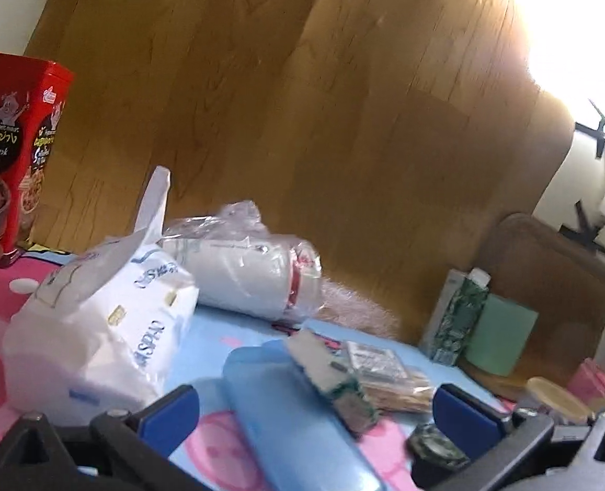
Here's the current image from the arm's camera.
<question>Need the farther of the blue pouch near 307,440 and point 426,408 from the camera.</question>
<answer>point 426,408</answer>
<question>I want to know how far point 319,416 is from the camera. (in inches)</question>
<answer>approx. 8.3 in</answer>
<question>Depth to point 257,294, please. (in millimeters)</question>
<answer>approx. 369 mm</answer>
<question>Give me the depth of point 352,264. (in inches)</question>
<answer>approx. 20.3 in</answer>
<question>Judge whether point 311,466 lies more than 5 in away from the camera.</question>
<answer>yes</answer>
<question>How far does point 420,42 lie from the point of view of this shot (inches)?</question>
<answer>approx. 17.3 in</answer>
